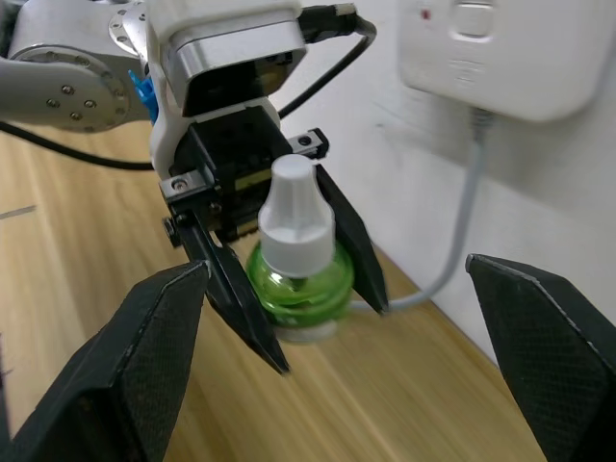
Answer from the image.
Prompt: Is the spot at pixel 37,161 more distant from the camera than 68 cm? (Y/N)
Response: N.

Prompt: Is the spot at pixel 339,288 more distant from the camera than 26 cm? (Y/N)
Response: N.

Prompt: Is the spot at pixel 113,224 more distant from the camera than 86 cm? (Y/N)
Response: N.

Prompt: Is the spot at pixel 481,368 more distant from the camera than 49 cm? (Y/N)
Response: N.

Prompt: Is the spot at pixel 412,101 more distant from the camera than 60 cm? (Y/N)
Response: N.

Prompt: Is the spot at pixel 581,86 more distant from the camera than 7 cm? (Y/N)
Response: Y.

